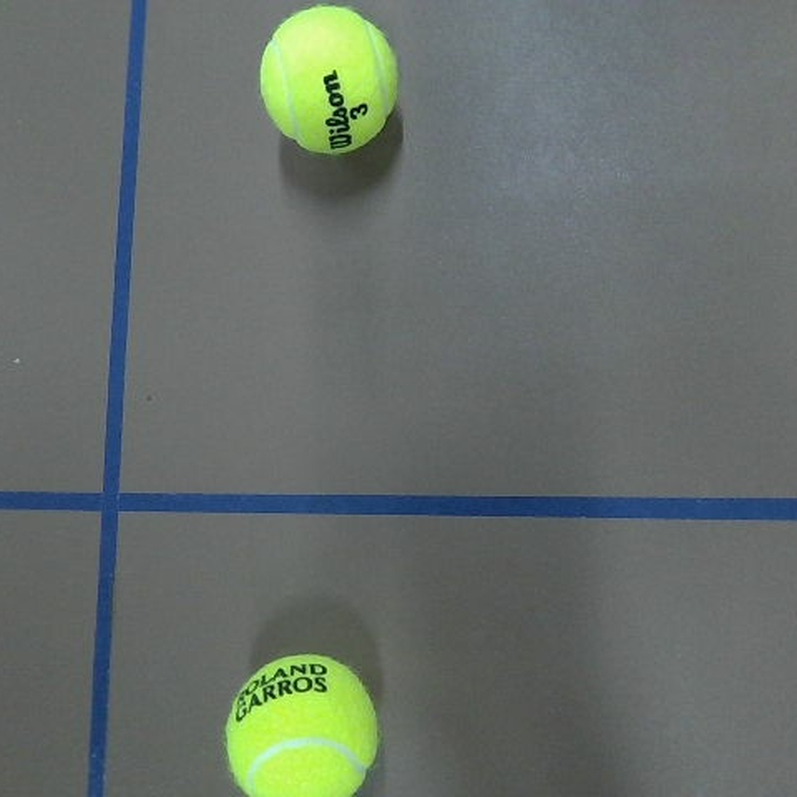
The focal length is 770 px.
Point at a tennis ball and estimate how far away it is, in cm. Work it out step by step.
Position in the image: (327, 70)
Opposite edges: (261, 79), (397, 79)
Span in the image = 397 - 261 = 136 px
Physical span ≈ 6.6 cm
Depth = focal length · physical span / span in the image = 770 · 6.6 / 136 = 37.4 cm
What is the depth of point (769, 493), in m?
0.356
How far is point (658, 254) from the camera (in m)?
0.378
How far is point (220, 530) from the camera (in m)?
0.410
